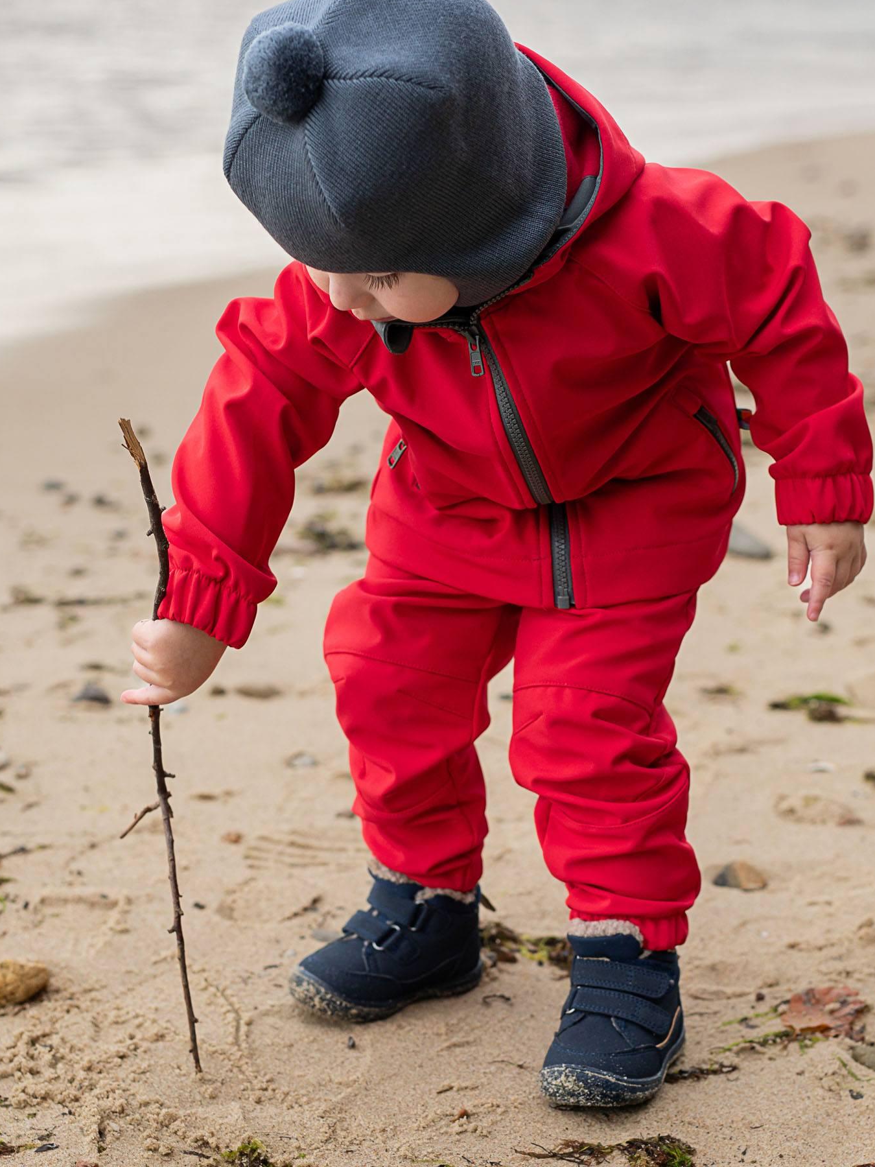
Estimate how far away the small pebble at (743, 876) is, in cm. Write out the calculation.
Edge pixels: (714, 875), (767, 886)
Real size ~ 9.1 cm
Apparent size = sqrt((767 - 714)**2 + (886 - 875)**2) = 54 px
Focal length ~ 1450 px
Distance = focal length * real size / apparent size = 1450 * 9.1 / 54 = 244.4 cm
